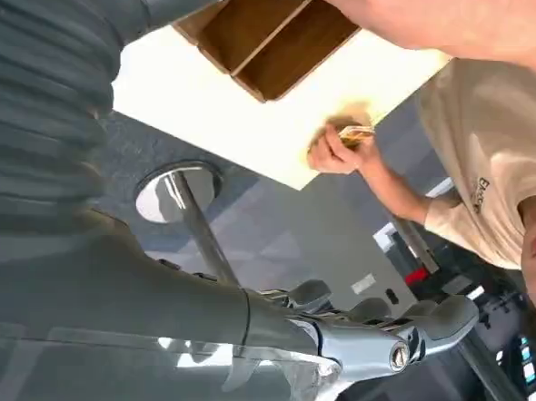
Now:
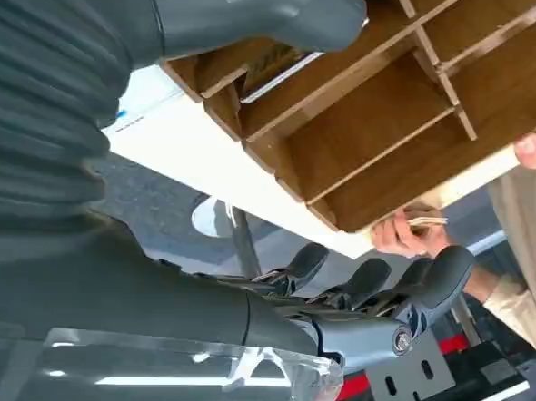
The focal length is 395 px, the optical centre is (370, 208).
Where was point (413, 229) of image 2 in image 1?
[346, 143]
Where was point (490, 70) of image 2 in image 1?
out of view
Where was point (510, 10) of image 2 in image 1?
out of view
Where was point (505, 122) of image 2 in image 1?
out of view
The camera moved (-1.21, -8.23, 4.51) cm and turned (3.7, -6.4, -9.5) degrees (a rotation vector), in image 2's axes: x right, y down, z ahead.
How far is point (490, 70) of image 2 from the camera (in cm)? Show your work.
Match in image 1: out of view, so can't triangulate
Estimated depth ≈ 23.8 cm
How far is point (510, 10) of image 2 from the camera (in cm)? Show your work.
Match in image 1: out of view, so can't triangulate
Estimated depth ≈ 19.1 cm
